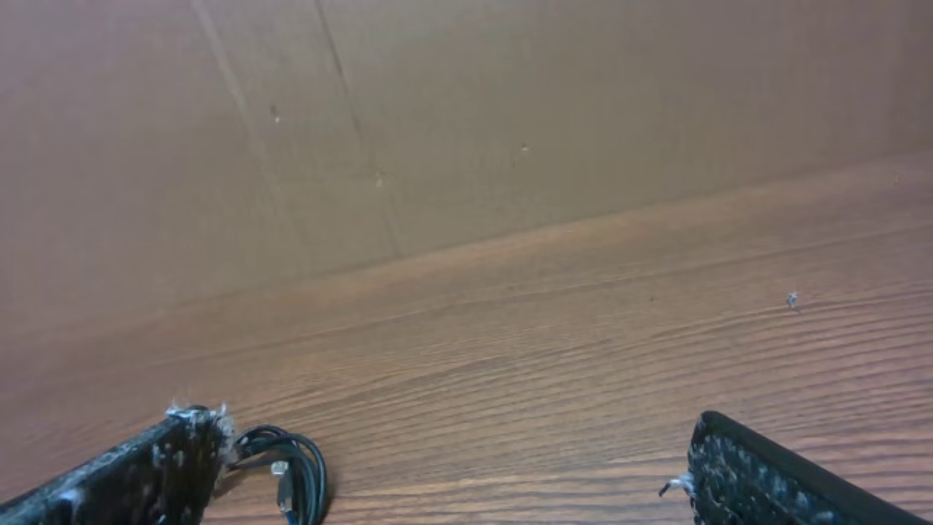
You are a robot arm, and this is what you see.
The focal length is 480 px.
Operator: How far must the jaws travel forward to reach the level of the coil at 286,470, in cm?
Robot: Close to 17.7 cm.
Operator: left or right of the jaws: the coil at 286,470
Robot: Left, no doubt.
